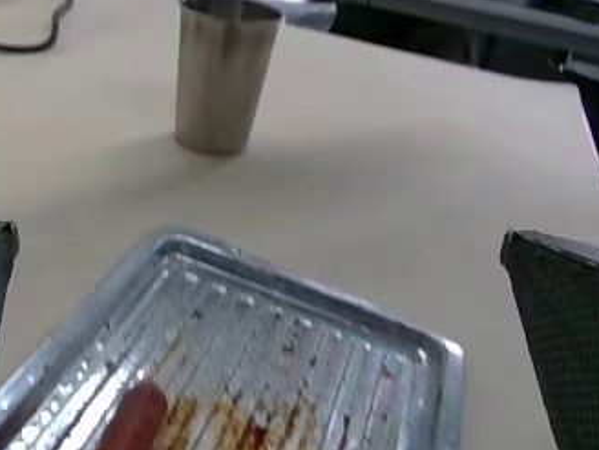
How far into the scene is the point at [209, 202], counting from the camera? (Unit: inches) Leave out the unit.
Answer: 15.6
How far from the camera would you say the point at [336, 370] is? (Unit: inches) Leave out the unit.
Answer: 11.2
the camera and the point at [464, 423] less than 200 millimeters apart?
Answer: no
